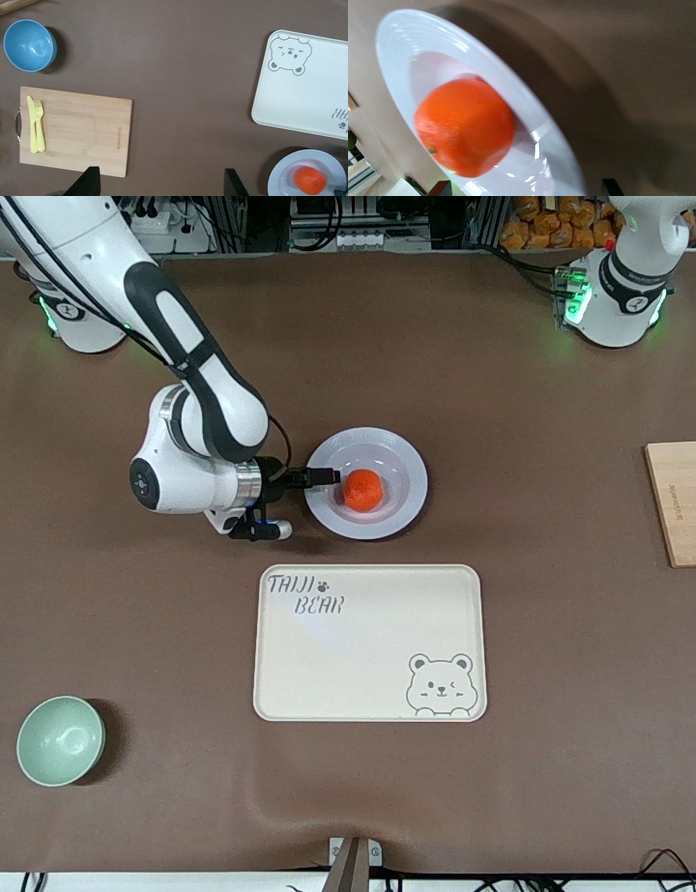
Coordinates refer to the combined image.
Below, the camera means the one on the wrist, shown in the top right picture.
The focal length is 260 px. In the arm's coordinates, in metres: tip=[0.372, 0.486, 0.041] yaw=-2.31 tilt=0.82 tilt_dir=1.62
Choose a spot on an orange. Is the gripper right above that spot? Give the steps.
Orange: at (464, 126)
Going straight down, the gripper lands at: (547, 159)
Gap right in the image: about -0.042 m
Gap up in the image: about 0.034 m
Image right, in the arm's axes = (cos(yaw), sin(yaw)) = (cos(-2.31), sin(-2.31)) = (-0.674, -0.739)
Image up, in the arm's axes = (-sin(yaw), cos(yaw)) = (0.739, -0.674)
Move = gap right * image right + gap up * image up = -0.042 * (-0.674, -0.739) + 0.034 * (0.739, -0.674) = (0.053, 0.008) m
New position = tip + move = (0.372, 0.486) + (0.053, 0.008) = (0.425, 0.494) m
Length of the move = sqrt(0.053^2 + 0.008^2) = 0.054 m
Lined up (within 0.02 m)? 0.054 >= 0.02, so no
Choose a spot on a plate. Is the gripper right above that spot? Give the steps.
Plate: at (399, 37)
Going straight down, the gripper lands at: (547, 159)
Gap right in the image: about -0.120 m
Gap up in the image: about 0.066 m
Image right, in the arm's axes = (cos(yaw), sin(yaw)) = (cos(-2.31), sin(-2.31)) = (-0.674, -0.739)
Image up, in the arm's axes = (-sin(yaw), cos(yaw)) = (0.739, -0.674)
Move = gap right * image right + gap up * image up = -0.120 * (-0.674, -0.739) + 0.066 * (0.739, -0.674) = (0.130, 0.044) m
New position = tip + move = (0.372, 0.486) + (0.130, 0.044) = (0.502, 0.530) m
Length of the move = sqrt(0.130^2 + 0.044^2) = 0.137 m
Lined up (within 0.02 m)? 0.137 >= 0.02, so no
